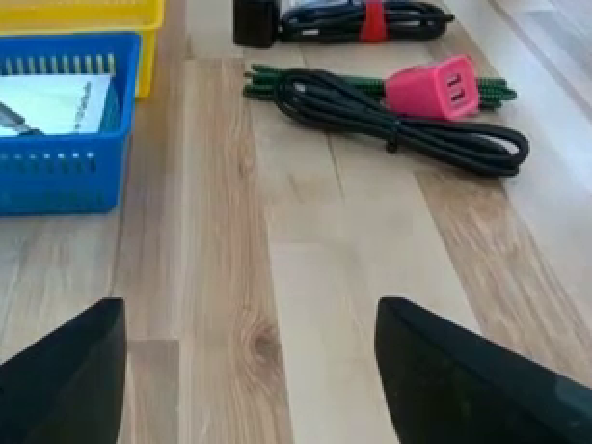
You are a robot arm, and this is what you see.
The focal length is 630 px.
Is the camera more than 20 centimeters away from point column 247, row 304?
yep
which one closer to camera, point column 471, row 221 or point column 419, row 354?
Point column 419, row 354 is nearer the lens.
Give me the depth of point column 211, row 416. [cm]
It's 24.7 centimeters away.
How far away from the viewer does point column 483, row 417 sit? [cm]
Looks like 7.8 centimeters.
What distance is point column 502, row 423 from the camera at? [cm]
The camera is 7.4 centimeters from point column 502, row 423.
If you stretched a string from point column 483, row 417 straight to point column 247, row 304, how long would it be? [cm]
Approximately 21.9 centimeters.
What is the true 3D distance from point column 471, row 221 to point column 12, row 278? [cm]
The distance is about 23.8 centimeters.
